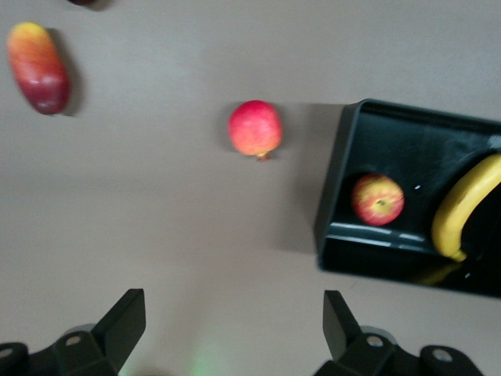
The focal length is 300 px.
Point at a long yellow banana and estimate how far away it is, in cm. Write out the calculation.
Position in the image: (472, 188)
Opposite edges: (442, 253), (487, 157)
Span in pixels = √((487 − 442)² + (253 − 157)²) = 106 px
True span ≈ 16.6 cm
Depth = focal length × true span / span in pixels = 300 × 16.6 / 106 = 47.0 cm
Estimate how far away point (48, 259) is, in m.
0.561
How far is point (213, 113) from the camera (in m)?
0.469
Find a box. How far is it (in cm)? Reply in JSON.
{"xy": [423, 148], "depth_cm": 47.6}
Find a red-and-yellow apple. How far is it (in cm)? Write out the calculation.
Position in the image: (376, 195)
Opposite edges: (357, 180), (395, 218)
Span in pixels = √((395 − 357)² + (218 − 180)²) = 54 px
True span ≈ 7.7 cm
Depth = focal length × true span / span in pixels = 300 × 7.7 / 54 = 42.8 cm
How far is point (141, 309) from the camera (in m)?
0.146
